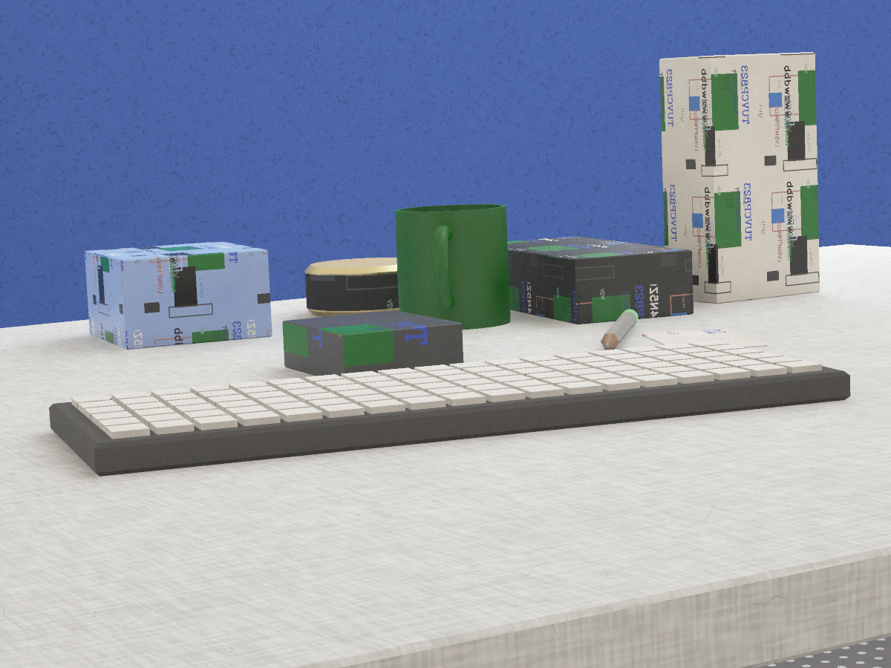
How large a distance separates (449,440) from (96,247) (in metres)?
4.036

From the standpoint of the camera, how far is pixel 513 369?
38.38 inches

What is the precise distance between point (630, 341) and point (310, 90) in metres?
3.728

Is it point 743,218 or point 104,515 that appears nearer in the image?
point 104,515

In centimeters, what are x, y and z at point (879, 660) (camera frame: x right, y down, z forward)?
(80.9, 60.9, 371.7)

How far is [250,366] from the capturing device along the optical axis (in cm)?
115.9

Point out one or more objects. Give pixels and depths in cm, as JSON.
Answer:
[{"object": "mug", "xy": [454, 263], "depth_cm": 128.7}, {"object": "pencil", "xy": [619, 329], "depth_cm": 118.1}]

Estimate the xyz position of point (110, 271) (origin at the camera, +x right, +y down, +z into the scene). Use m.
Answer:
(-0.216, -0.040, 1.285)

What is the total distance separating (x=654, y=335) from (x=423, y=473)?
434 mm

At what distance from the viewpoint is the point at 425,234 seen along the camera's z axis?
4.228ft

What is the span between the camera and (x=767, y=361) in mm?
968

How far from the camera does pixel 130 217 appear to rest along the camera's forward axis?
482.5 centimetres

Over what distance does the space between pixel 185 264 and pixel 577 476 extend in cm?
53.9

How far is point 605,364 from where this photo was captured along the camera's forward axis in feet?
3.222

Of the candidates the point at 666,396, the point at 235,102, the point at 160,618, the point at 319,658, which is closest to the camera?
the point at 319,658

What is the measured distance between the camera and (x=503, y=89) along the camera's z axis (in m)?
4.921

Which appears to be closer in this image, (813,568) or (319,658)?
(319,658)

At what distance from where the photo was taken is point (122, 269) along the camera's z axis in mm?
1256
